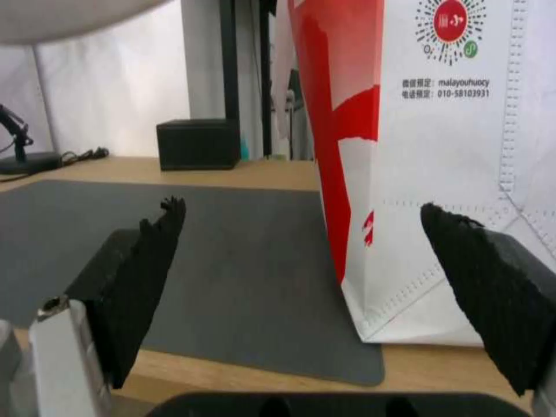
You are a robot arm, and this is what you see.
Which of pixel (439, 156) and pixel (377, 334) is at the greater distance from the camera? Pixel (377, 334)
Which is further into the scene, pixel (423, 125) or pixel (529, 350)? Pixel (423, 125)
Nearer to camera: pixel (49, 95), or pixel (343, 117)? Pixel (343, 117)
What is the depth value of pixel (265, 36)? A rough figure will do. Approximately 56 in
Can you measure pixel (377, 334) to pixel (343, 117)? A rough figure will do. Approximately 6 in
